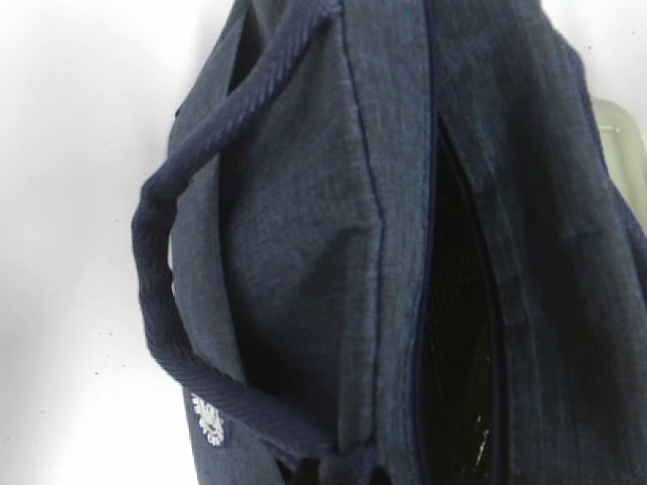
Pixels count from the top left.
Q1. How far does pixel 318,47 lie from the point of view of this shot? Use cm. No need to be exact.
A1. 12

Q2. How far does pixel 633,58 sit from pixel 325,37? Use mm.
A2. 388

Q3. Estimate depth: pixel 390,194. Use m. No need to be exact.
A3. 0.11

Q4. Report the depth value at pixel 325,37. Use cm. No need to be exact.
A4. 12

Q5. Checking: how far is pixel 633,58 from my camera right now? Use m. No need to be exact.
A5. 0.40

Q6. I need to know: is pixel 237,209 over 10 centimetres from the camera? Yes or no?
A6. yes

